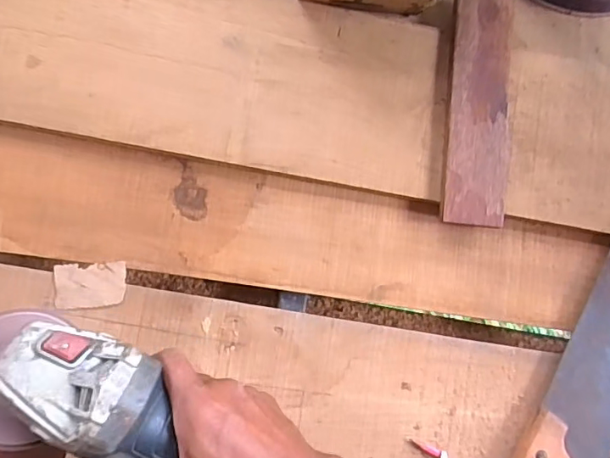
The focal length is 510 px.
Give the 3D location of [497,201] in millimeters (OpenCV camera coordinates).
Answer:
(198, -28, 524)

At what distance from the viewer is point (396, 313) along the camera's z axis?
59.4 cm

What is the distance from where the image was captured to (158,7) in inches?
21.15

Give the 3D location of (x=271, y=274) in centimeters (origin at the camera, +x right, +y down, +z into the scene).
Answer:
(-3.4, 4.7, 52.2)

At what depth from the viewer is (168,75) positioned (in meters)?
0.525

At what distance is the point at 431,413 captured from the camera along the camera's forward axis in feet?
1.675

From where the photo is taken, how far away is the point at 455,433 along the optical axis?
1.668 feet

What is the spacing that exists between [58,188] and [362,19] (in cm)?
35.7

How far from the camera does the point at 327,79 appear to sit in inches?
21.38

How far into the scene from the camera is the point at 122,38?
52.8 centimetres

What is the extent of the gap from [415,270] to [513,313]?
0.380 feet

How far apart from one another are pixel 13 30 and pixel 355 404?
1.655 ft

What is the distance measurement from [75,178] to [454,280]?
40.1 cm

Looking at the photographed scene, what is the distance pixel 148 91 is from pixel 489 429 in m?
0.487

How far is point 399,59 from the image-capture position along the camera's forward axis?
549 mm

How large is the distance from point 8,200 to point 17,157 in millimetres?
44

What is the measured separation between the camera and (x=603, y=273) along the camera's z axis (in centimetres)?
53.5

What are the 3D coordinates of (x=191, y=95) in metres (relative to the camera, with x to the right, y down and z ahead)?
(-0.114, -0.133, 0.525)
